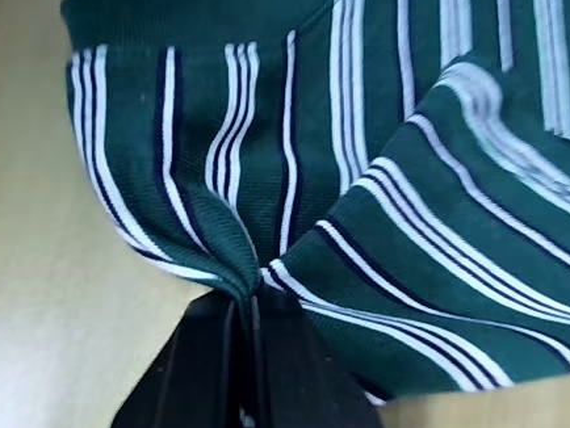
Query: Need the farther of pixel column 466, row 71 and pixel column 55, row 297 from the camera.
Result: Pixel column 466, row 71, it's more distant.
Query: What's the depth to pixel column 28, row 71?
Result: That's 128 millimeters.
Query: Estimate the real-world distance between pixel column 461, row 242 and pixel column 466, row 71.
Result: I get 65 millimeters.
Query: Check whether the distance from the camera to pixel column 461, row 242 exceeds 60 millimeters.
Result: yes
